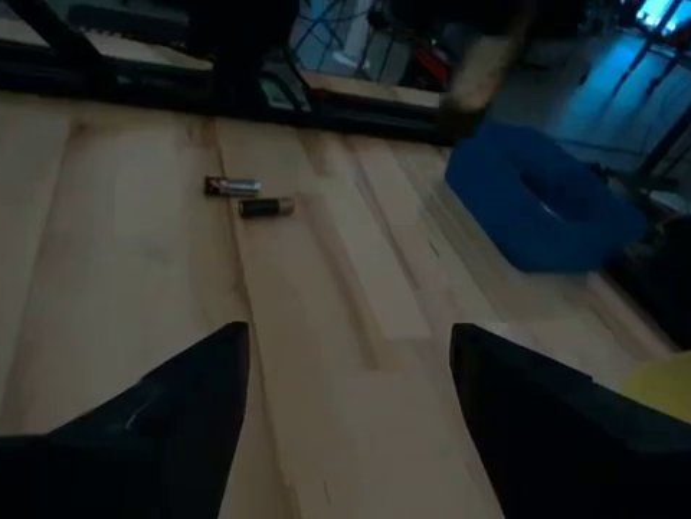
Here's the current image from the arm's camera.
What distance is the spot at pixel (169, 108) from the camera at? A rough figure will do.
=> Somewhere near 47 centimeters.
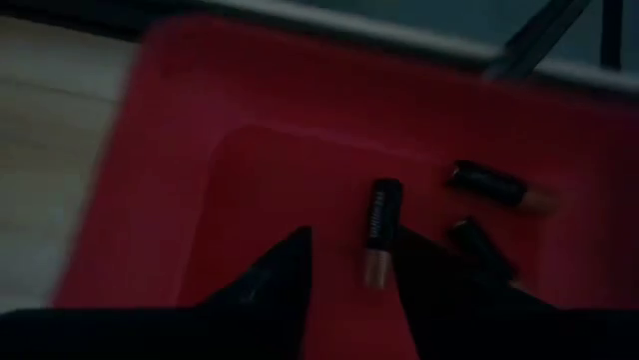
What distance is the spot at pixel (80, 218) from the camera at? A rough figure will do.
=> Somewhere near 16 centimeters.
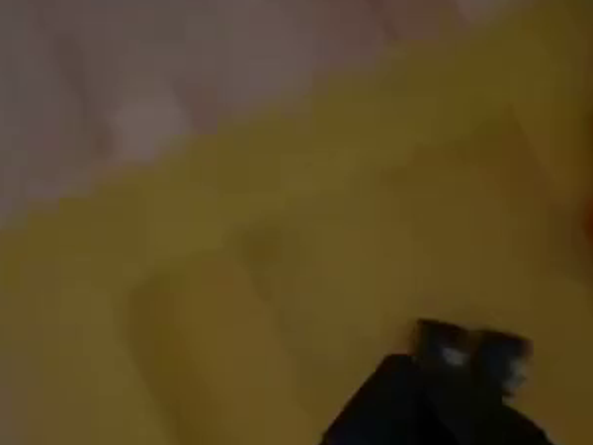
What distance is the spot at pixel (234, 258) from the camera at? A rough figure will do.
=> Somewhere near 19 centimeters.
